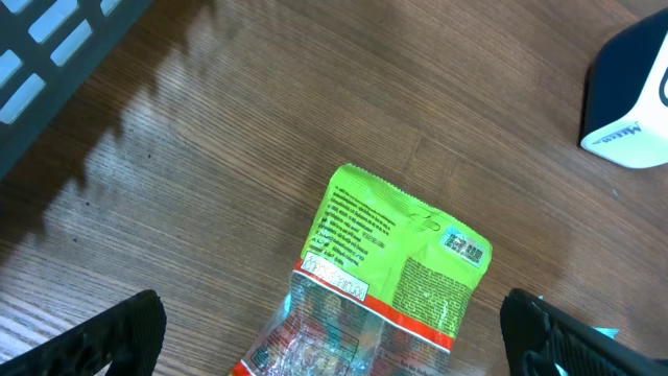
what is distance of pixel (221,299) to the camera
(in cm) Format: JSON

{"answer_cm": 21.5}

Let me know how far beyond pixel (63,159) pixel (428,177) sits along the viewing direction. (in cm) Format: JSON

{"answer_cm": 7.0}

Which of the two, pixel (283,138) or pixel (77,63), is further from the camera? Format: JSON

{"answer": "pixel (283,138)"}

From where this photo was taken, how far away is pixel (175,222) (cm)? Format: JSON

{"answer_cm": 21.5}

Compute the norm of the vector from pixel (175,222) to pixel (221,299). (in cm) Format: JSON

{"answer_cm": 5.7}

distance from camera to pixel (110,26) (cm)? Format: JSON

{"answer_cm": 19.5}

